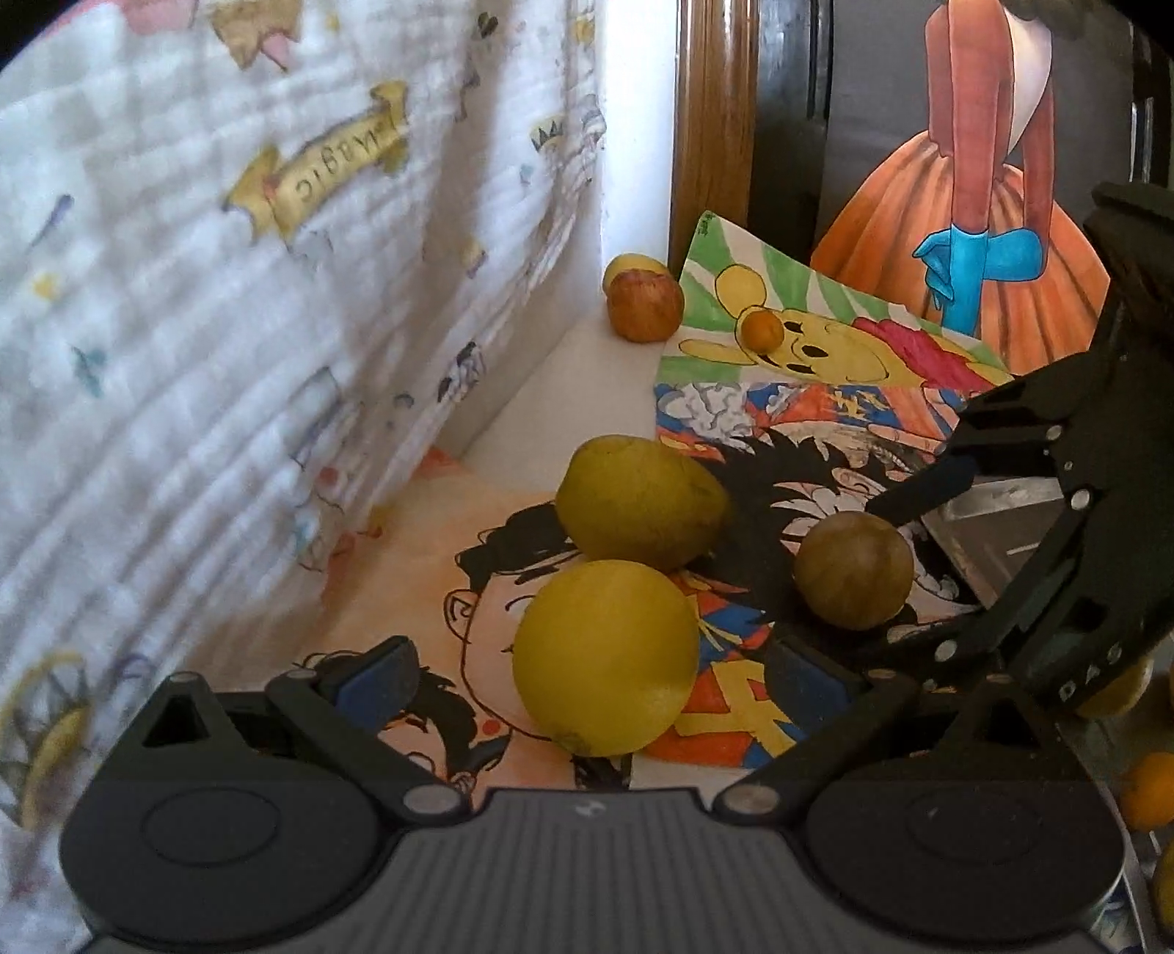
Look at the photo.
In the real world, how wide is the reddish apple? 6.3 centimetres.
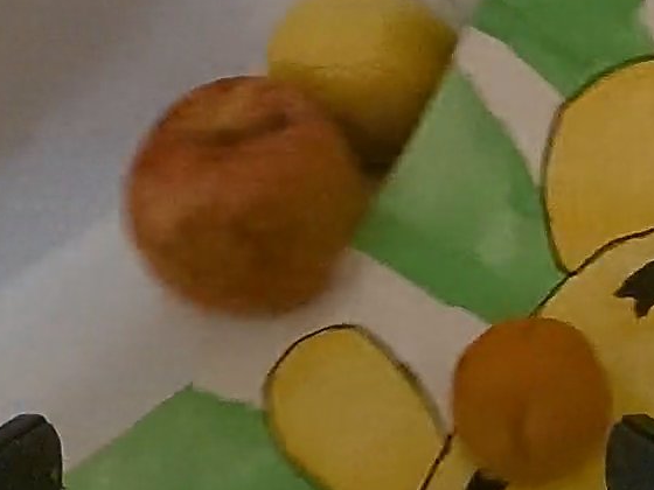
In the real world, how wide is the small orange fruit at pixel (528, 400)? 3.8 centimetres.
